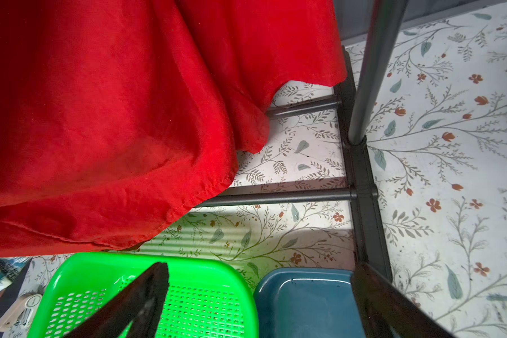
Looking at this frame, should the TCP go left to align with the green perforated plastic tray at [209, 306]?
=> yep
Robot, how far up or down in your own frame do you need to shift to line up with the green perforated plastic tray at [209, 306], in inches? No need to be exact.
=> 10 inches down
Along the direction of approach, how far does the green perforated plastic tray at [209, 306] lie ahead of the tips, in inches? No need to be exact.
=> 5 inches
